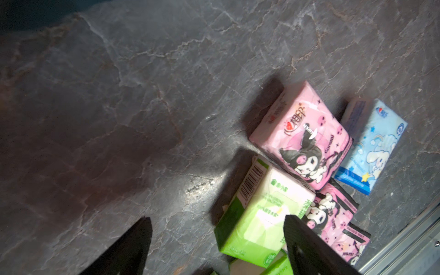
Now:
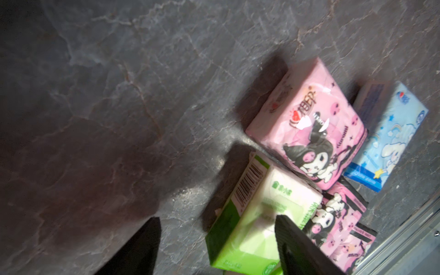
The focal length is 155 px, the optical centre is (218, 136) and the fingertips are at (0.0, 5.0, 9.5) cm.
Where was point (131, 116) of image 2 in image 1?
[160, 125]
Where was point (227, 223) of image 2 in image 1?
[233, 215]
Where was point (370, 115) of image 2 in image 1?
[356, 126]
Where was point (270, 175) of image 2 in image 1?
[269, 174]
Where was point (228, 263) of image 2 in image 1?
[234, 249]
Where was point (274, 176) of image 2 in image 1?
[272, 174]
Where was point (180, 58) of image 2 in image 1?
[199, 81]
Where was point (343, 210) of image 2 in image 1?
[334, 209]
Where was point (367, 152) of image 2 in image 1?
[353, 158]
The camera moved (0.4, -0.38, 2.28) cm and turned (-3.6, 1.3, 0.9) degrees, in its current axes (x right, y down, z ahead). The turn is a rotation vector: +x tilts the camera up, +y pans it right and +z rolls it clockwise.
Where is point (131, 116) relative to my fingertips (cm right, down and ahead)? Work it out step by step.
Same point in image 1: (160, 125)
Lens distortion: small
Corrected for the turn = (160, 125) rotated by (3.6, -1.3, -0.9) degrees = (155, 116)
Shift in x = 155 - 131 = 24 px
Pixels from centre = 155 - 218 = -63 px
Depth = (focal length * move right - pixels from centre * move ahead) / shift = (155 * 0.4 - (-63) * 2.28) / 24 = (62 - (-143.64)) / 24 = 205.64 / 24 = 8.6 cm
Right of the camera = (x - centre x) * depth / focal length = (131 - 218) * 8.6 / 155 = -4.8 cm
Down from the camera = (y - centre y) * depth / focal length = (116 - 136) * 8.6 / 155 = -1.1 cm
From the fingertips = (right, down, depth) - fingertips = (-4.8, -1.1, 8.6) - (0.0, 5.0, 9.5) = (-4.8, -6.1, -0.9) cm
If I closed now, would that point be between the fingertips? no
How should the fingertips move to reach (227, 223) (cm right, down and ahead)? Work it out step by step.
Same point in image 1: (233, 215)
Lens distortion: small
Corrected for the turn = (233, 215) rotated by (3.6, -1.3, -0.9) degrees = (230, 203)
Shift in y = 203 - 223 = -20 px
Pixels from centre = 203 - 136 = 67 px
Depth = (focal length * move down - pixels from centre * move ahead) / shift = (155 * (-0.38) - 67 * 2.28) / (-20) = (-58.9 - 152.76) / (-20) = -211.66 / (-20) = 10.6 cm
Right of the camera ~ 0.6 cm
Down from the camera ~ 5.6 cm
From the fingertips = (right, down, depth) - fingertips = (0.6, 5.6, 10.6) - (0.0, 5.0, 9.5) = (0.6, 0.6, 1.1) cm
If I closed now, would that point be between the fingertips? maybe
